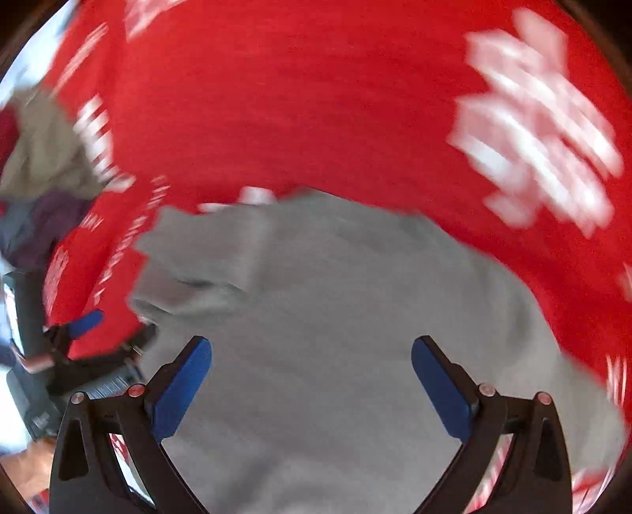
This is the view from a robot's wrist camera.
[request] Looking at this photo, what's the depth of the spot at pixel 111,246?
[reply] 36.7 cm.
[request] What's the range from the camera to the spot at pixel 368,457?
[reply] 16.1 cm.
[request] So how far away from us is the spot at pixel 360,243 in this picture?
[reply] 25.6 cm.
